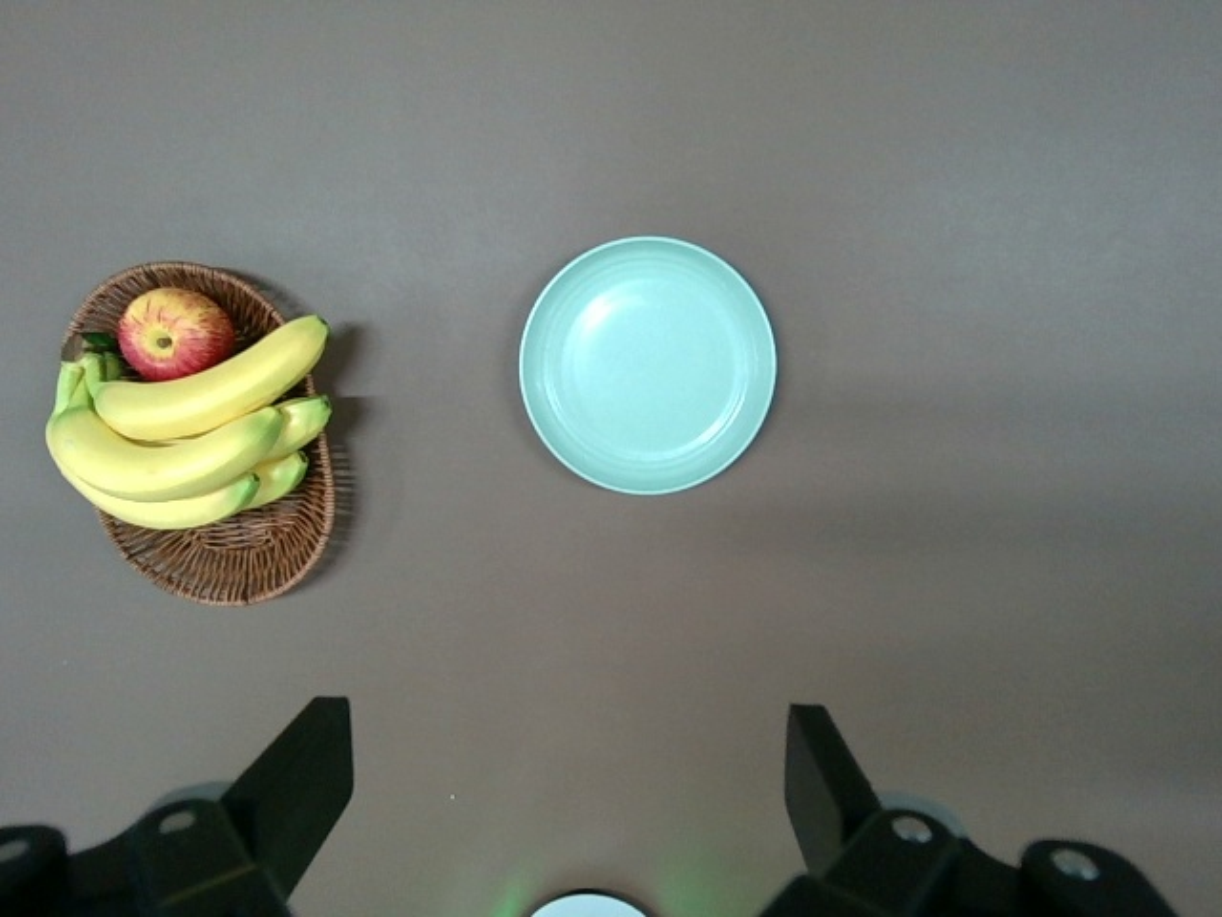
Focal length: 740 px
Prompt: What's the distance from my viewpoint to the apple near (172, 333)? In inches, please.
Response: It's roughly 21.1 in from the lens.

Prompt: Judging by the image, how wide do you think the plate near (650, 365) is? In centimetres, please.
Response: My estimate is 20.1 cm.

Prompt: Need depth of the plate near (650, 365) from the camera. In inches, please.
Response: 23.4 in from the camera.

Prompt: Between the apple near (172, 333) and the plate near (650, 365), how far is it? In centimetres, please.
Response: Just about 35.6 cm.

